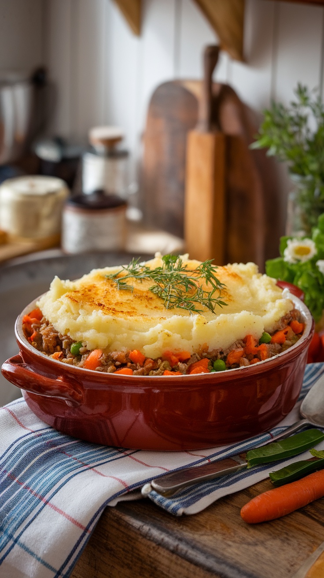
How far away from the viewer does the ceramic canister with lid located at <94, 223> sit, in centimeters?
Roughly 153.4 cm.
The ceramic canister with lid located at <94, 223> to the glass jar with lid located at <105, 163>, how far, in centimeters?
~19.4 cm
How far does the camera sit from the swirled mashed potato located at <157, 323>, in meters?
The swirled mashed potato located at <157, 323> sits about 0.889 m away.
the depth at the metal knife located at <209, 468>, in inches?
About 33.5 in.
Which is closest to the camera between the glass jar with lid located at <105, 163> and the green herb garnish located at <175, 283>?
The green herb garnish is closer.
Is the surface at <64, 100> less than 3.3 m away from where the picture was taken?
Yep.
